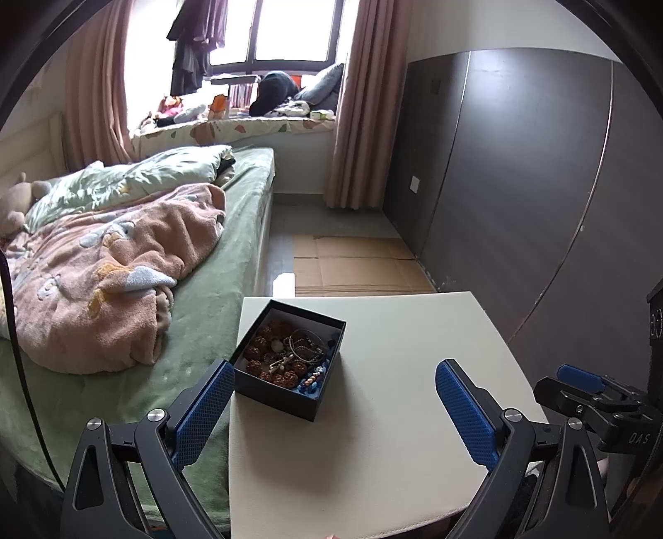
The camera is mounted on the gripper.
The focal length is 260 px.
From where the picture was taken, the surface at column 339, row 356 is about 34.0 cm away.
In the depth comparison of the surface at column 342, row 188 and the surface at column 461, row 87, the closer one is the surface at column 461, row 87.
As for the surface at column 294, row 136 and the surface at column 319, row 305, the farther away is the surface at column 294, row 136.
